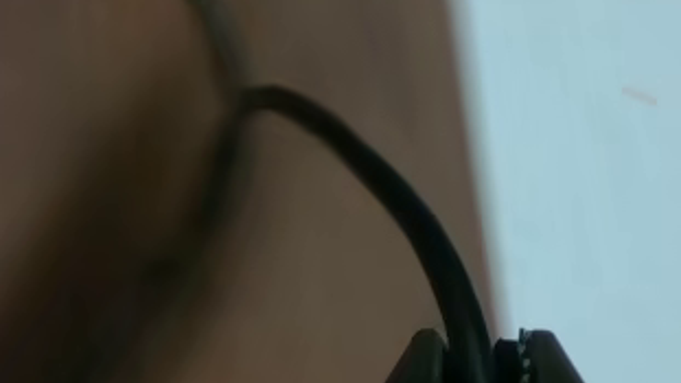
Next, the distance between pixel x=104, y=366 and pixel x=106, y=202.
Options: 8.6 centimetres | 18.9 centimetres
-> 8.6 centimetres
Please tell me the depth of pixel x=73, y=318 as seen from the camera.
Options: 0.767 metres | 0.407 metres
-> 0.407 metres
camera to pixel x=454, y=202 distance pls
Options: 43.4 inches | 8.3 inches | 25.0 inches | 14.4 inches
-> 25.0 inches
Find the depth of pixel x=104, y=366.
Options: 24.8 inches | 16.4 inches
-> 16.4 inches
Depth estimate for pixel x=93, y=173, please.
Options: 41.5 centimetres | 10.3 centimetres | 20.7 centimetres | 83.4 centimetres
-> 41.5 centimetres
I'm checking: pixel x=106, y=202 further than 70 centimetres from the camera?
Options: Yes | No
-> No
